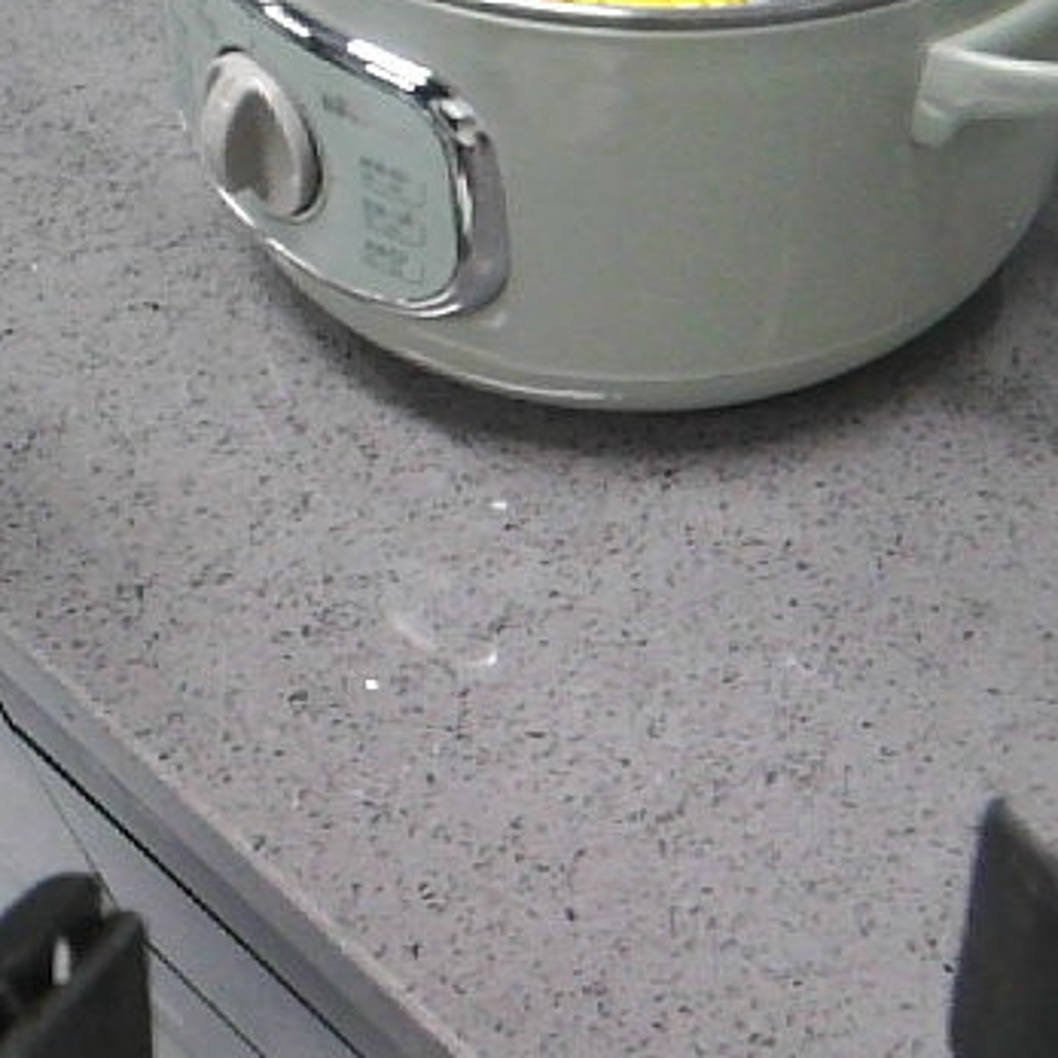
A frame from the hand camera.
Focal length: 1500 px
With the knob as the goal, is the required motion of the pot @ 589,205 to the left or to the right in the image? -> left
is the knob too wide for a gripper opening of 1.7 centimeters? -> yes
